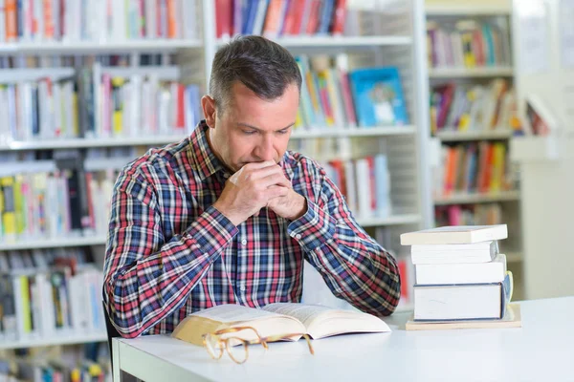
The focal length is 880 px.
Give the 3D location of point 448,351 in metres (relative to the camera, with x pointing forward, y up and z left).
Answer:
(1.43, -0.26, -0.26)

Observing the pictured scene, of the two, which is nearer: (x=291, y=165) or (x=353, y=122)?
(x=291, y=165)

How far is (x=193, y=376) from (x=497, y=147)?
413cm

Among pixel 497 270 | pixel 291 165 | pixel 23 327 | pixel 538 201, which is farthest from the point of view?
pixel 538 201

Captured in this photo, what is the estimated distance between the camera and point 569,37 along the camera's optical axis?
4.00 metres

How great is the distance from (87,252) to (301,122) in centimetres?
102

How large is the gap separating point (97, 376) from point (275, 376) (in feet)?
7.43

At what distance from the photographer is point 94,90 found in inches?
131

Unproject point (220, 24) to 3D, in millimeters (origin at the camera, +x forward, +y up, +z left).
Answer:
(3502, 665, 265)

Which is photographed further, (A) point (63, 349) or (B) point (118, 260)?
(A) point (63, 349)

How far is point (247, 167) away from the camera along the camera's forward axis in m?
1.75

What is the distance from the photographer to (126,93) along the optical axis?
11.1 ft

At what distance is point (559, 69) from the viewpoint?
4.11 m

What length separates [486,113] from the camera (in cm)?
515

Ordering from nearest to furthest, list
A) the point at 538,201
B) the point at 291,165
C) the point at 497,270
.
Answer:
the point at 497,270 → the point at 291,165 → the point at 538,201

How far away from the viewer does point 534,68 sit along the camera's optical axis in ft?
14.1

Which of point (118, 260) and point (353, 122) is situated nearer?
point (118, 260)

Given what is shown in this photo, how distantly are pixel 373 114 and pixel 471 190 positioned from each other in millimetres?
1621

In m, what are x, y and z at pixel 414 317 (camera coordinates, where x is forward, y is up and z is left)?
(1.65, -0.24, -0.24)

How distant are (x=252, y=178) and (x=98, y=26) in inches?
73.0

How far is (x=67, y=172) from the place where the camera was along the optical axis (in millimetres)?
3381

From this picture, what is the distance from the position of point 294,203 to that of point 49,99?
71.4 inches

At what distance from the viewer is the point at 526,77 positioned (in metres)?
4.37
